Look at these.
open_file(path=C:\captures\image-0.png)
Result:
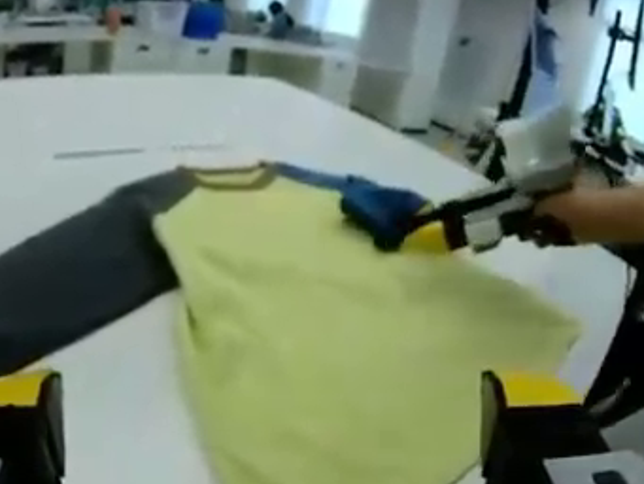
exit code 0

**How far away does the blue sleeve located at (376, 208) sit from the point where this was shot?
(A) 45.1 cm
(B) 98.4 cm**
A

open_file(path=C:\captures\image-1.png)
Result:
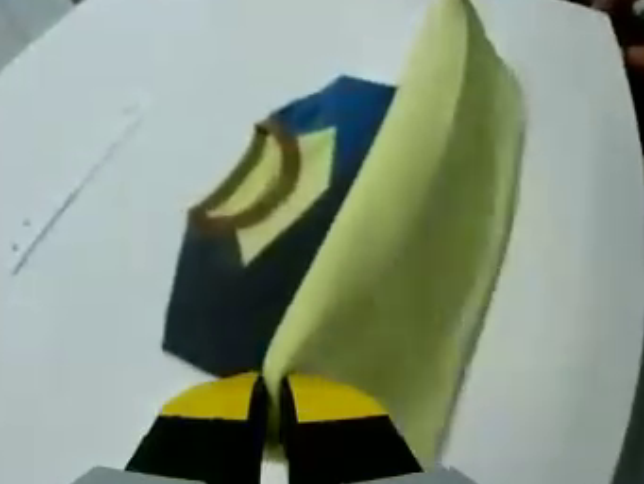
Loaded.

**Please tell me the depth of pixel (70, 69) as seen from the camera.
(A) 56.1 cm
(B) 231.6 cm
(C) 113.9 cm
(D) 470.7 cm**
A

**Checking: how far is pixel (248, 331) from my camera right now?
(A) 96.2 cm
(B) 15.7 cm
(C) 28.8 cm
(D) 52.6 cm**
C

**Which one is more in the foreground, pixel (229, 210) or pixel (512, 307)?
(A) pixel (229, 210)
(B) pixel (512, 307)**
B

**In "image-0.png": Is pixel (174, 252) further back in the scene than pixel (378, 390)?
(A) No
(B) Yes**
B

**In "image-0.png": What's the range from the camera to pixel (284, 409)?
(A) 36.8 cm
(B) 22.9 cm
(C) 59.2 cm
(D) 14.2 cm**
B

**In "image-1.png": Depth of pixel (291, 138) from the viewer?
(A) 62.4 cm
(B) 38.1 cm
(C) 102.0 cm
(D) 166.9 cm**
B

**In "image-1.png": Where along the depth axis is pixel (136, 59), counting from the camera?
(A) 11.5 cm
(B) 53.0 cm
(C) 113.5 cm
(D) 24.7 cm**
B

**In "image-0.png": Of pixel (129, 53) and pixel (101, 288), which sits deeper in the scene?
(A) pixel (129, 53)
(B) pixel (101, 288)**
A

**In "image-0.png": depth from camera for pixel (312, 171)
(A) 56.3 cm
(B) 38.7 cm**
A

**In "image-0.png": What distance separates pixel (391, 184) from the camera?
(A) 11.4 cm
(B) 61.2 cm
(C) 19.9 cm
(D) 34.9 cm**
B

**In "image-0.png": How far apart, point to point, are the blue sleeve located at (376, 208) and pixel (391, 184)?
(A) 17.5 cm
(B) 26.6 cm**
A

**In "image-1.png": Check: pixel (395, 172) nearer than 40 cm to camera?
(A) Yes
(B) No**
A

